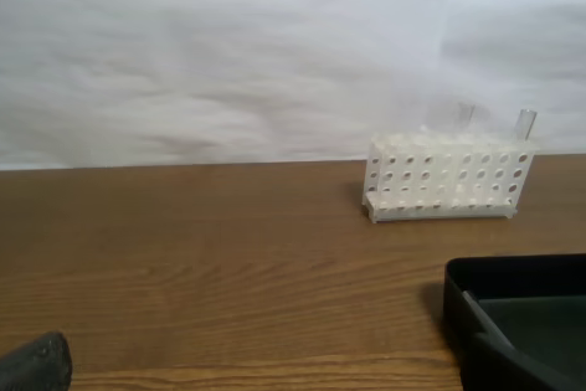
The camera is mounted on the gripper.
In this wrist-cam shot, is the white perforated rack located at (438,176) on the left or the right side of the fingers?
Right
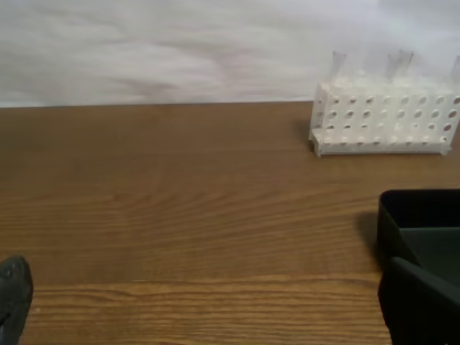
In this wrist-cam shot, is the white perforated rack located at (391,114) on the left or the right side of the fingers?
Right
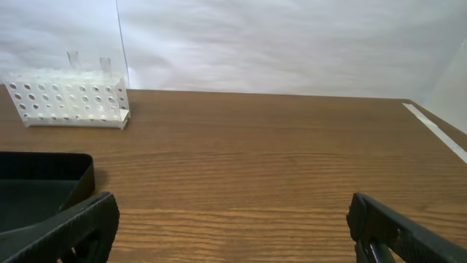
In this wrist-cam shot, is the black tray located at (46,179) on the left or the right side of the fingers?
Left
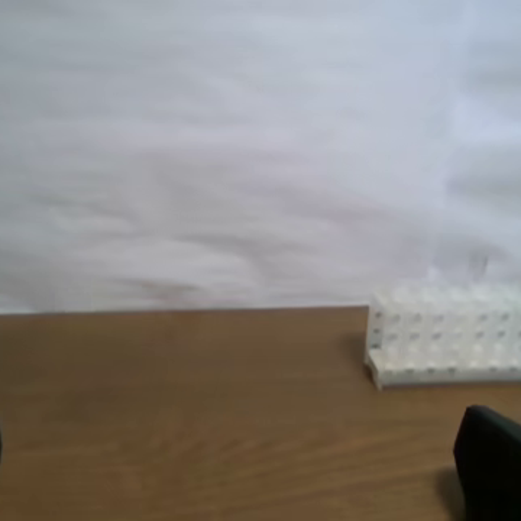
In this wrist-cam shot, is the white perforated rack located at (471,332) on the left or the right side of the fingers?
Right
